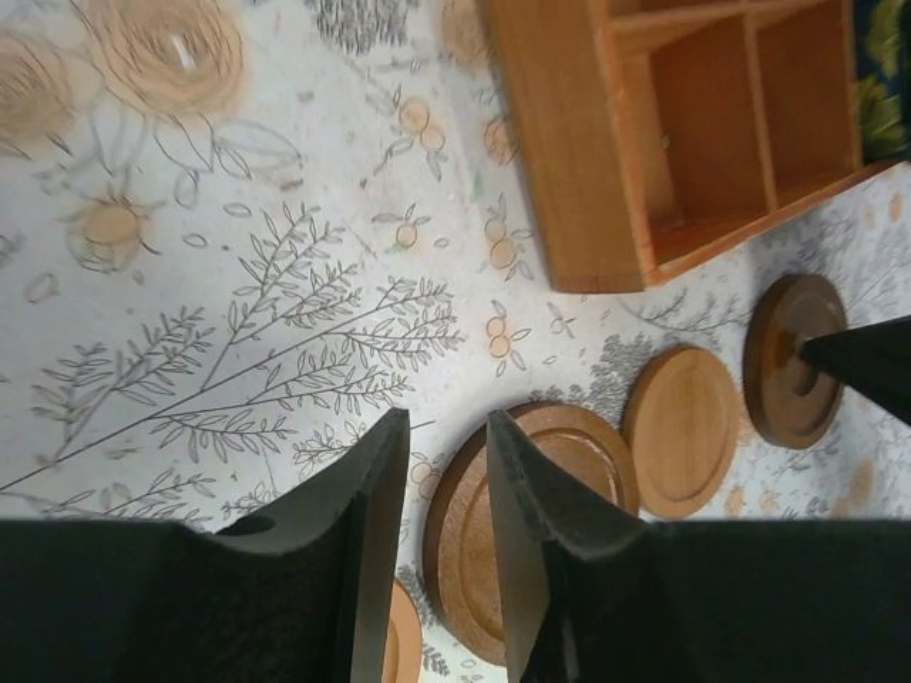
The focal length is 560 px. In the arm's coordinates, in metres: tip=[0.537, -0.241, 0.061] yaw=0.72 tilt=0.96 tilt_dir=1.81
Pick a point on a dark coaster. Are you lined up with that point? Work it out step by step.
Dark coaster: pixel (591, 448)
Where the gripper would land if it went straight down: (365, 395)
Offset right in the picture ≈ 0.100 m
Offset up in the picture ≈ -0.030 m
Picture right, in the arm's axes = (cos(yaw), sin(yaw)) = (cos(0.72), sin(0.72)) = (0.752, 0.659)
Picture up, in the arm's axes = (-sin(yaw), cos(yaw)) = (-0.659, 0.752)
Move = offset right · picture right + offset up · picture up = 0.100 · (0.752, 0.659) + (-0.030) · (-0.659, 0.752) = (0.095, 0.043) m
New position = tip + move = (0.537, -0.241) + (0.095, 0.043) = (0.632, -0.198) m
Length of the move = √(0.095² + 0.043²) = 0.104 m
Lined up (within 0.02 m)? 0.104 ≥ 0.02, so no
